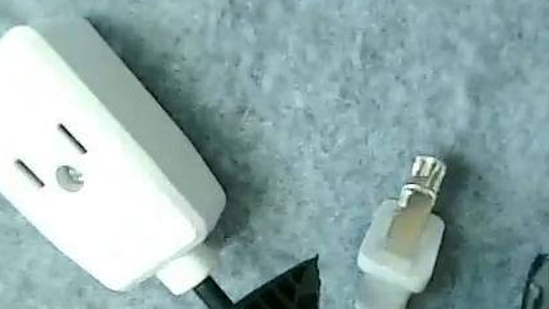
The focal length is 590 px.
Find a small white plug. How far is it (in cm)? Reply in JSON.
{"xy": [401, 243], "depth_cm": 11.4}
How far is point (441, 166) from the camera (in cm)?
11.8
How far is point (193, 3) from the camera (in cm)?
11.7
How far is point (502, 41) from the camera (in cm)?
11.4
